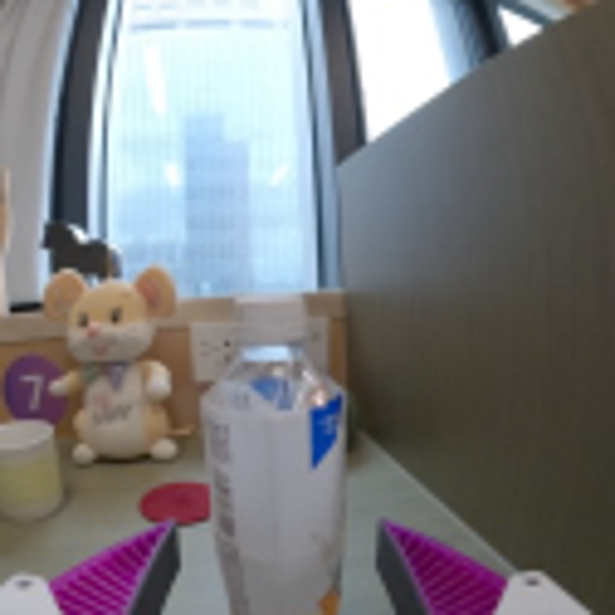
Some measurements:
Q: Hey, which is nearer the camera, the spot at (544, 217) or the spot at (295, 114)?
A: the spot at (544, 217)
Q: Hey, which is nearer the camera, the spot at (544, 549) or the spot at (427, 290)?
A: the spot at (544, 549)
Q: Hey, which is nearer the camera, the spot at (597, 451) or the spot at (305, 41)?
A: the spot at (597, 451)
Q: How far away from the viewer does the spot at (280, 134) sit in meters?
A: 1.309 meters
Q: Please estimate how far the spot at (427, 290) lies from the spot at (544, 217). I need it in meters.
A: 0.181 meters
